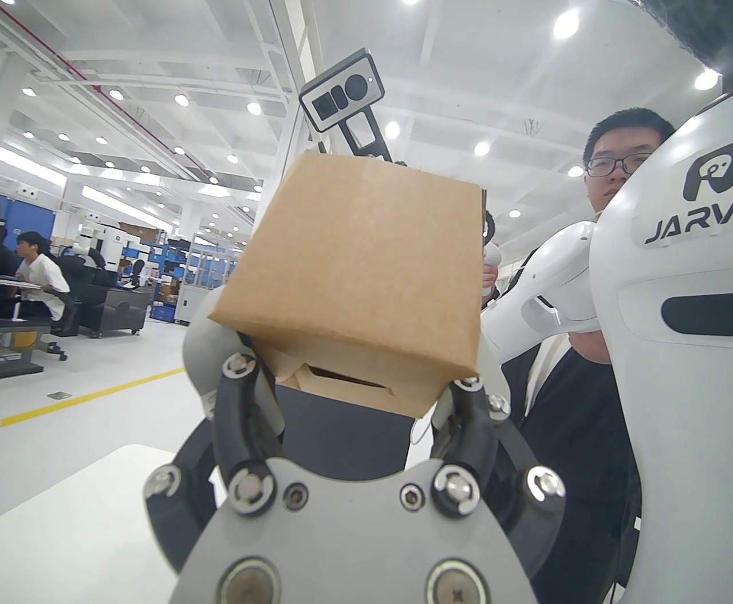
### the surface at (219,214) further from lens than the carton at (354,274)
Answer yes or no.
yes

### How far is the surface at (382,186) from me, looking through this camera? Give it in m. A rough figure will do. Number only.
0.11

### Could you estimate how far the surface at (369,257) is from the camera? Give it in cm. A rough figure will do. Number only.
10

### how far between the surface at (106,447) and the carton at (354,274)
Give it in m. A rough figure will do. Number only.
2.20

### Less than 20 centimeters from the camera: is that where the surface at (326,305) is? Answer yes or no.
yes

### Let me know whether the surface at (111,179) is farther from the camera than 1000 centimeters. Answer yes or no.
no

